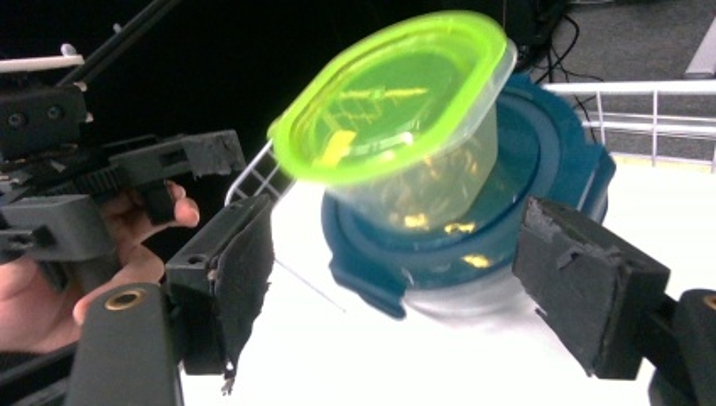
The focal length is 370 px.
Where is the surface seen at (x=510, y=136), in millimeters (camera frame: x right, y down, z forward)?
(87, -38, 206)

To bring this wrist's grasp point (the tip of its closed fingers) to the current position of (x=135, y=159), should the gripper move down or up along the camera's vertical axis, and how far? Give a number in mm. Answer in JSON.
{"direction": "up", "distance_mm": 34}

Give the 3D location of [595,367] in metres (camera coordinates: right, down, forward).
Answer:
(0.049, 0.034, 0.075)

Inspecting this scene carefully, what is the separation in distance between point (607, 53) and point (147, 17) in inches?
66.97

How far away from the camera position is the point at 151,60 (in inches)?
40.18

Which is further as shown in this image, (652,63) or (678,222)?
(652,63)

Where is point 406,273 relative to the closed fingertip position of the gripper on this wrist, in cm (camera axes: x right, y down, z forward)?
(1.7, 2.7, 7.7)

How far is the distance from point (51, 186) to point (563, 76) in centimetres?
179.5

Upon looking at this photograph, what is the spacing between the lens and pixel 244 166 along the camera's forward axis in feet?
0.719

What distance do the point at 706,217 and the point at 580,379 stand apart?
0.676ft

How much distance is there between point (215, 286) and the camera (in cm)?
6.7

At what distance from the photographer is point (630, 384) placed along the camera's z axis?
0.970ft

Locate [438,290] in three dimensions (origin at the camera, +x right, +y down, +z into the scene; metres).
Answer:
(0.041, 0.043, 0.182)

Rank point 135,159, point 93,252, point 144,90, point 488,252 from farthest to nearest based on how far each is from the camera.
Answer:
point 144,90 → point 135,159 → point 488,252 → point 93,252

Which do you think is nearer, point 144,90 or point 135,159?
point 135,159

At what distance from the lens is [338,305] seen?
1.677ft

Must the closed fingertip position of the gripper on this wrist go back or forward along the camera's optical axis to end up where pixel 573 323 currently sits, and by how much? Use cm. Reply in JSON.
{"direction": "back", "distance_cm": 3.2}

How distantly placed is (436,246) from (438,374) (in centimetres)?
25.6

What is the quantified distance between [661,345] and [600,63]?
181.9 cm

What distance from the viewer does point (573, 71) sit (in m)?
1.539

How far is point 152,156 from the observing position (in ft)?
0.704

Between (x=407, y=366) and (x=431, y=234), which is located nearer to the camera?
(x=431, y=234)

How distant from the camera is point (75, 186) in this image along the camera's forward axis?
19.5 cm

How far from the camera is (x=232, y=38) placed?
117.6 centimetres

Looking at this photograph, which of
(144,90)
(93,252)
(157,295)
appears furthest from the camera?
(144,90)

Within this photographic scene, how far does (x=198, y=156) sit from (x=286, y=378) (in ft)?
1.221

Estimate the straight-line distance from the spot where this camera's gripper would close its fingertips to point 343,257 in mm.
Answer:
98
